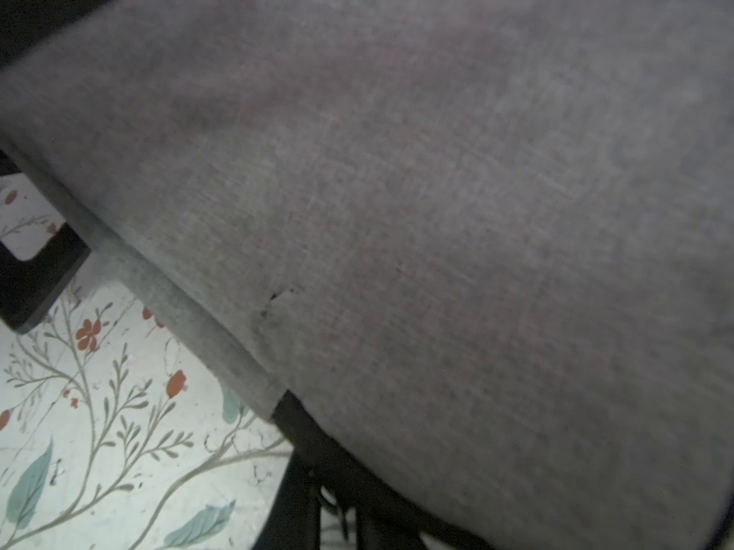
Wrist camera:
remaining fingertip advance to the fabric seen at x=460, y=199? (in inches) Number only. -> 0.3
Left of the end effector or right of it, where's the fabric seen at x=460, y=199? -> right
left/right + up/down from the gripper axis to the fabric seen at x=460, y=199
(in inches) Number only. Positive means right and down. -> (1.1, -2.7)
